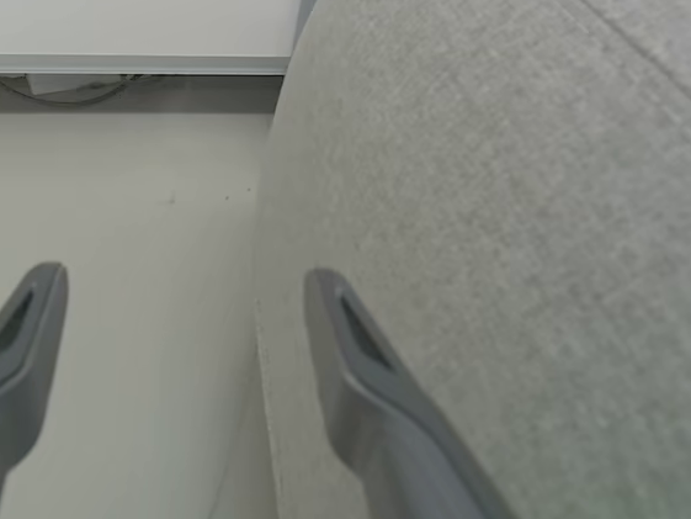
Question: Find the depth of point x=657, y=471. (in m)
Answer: Point x=657, y=471 sits 0.10 m from the camera.

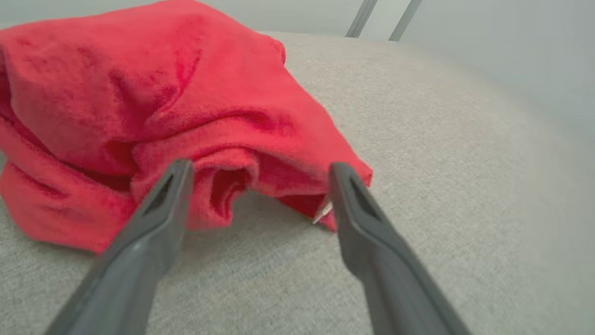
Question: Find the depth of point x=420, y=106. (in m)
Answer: Point x=420, y=106 sits 0.43 m from the camera.

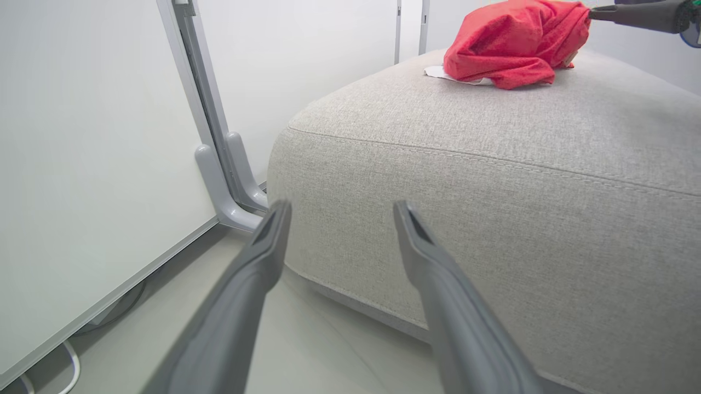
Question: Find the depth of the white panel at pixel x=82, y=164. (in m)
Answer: The white panel at pixel x=82, y=164 sits 0.36 m from the camera.

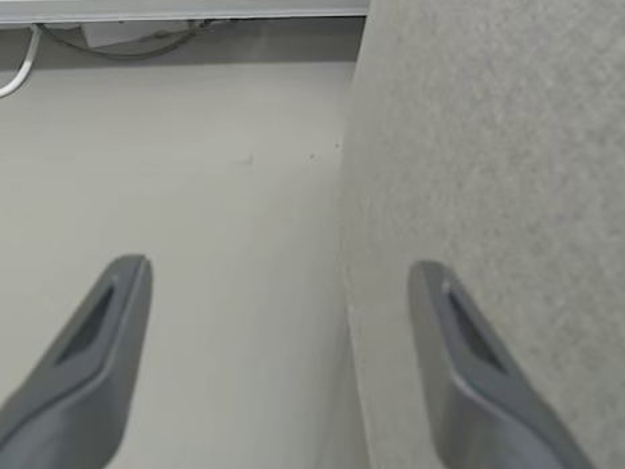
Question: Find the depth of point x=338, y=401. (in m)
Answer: Point x=338, y=401 sits 0.40 m from the camera.

